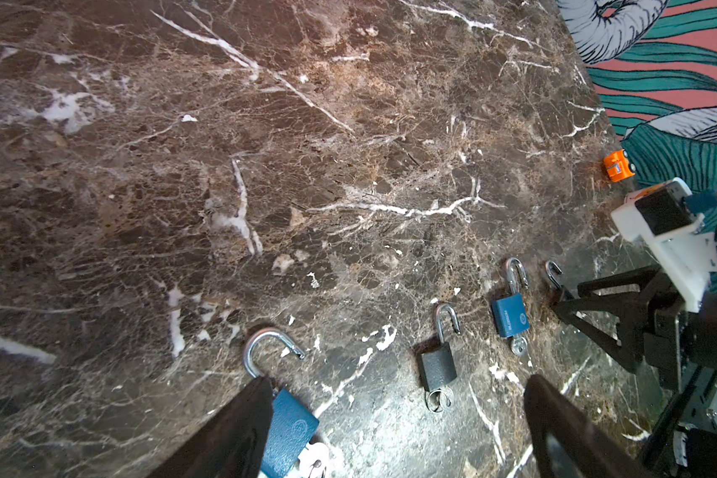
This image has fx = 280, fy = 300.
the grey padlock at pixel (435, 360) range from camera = 0.236 m.
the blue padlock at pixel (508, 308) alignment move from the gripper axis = 0.117 m right, 0.107 m down.
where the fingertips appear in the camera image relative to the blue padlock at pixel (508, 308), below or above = Below.
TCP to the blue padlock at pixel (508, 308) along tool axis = 0.158 m.
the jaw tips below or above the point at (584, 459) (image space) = Above.
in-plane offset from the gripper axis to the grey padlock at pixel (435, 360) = 0.036 m right, 0.111 m down.
